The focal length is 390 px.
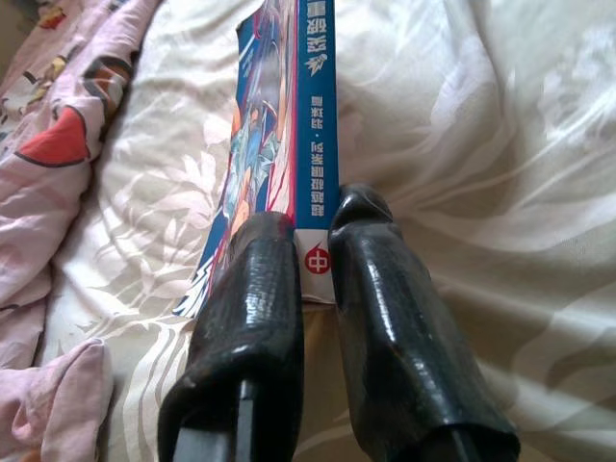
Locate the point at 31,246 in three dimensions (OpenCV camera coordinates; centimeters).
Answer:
(-23.7, 1.6, 33.8)

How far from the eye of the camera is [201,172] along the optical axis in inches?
11.38

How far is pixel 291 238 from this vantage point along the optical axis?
3.14 inches

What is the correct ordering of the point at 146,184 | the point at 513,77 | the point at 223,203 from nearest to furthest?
the point at 513,77 → the point at 223,203 → the point at 146,184

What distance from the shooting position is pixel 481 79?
0.576 ft

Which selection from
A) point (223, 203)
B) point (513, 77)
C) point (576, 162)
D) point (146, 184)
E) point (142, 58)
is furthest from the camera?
point (142, 58)

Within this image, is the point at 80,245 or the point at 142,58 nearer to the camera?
the point at 80,245

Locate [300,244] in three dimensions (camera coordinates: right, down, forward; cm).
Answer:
(0.0, 0.4, 8.8)

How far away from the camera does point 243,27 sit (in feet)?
0.91

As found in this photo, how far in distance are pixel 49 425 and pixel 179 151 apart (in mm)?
209

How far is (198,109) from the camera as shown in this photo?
340 millimetres

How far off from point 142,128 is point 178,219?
16.5 cm

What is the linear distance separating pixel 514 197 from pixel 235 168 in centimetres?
15.1

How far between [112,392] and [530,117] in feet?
0.82

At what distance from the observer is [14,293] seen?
1.038 feet

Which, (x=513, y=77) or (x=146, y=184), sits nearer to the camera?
(x=513, y=77)

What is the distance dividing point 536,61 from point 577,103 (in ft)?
0.10

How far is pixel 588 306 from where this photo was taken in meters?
0.12

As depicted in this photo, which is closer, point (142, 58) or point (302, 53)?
point (302, 53)

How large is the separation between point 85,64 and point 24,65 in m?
0.62

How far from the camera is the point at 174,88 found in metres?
0.40

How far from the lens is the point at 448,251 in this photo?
0.489 feet

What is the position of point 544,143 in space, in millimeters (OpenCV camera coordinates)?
(93, -32, 146)
